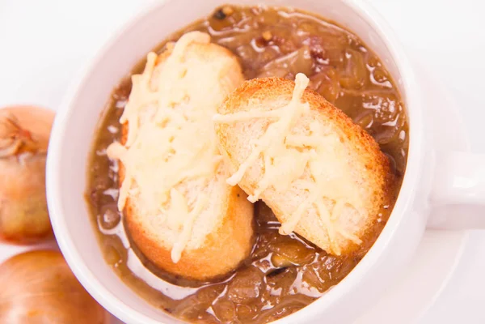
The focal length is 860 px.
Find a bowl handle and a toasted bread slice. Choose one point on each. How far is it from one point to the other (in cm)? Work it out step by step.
Bowl handle: pixel (458, 178), depth ≈ 23.7 cm
Toasted bread slice: pixel (183, 163), depth ≈ 27.5 cm
Offset across the image ≈ 7.9 cm
Depth offset = 27.5 − 23.7 = 3.8 cm
Total distance = √(offset across the image² + depth offset²) = √(7.9² + 3.8²) = 8.8 cm
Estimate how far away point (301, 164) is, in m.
0.253
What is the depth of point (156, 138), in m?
0.280
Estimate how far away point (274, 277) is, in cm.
28.0
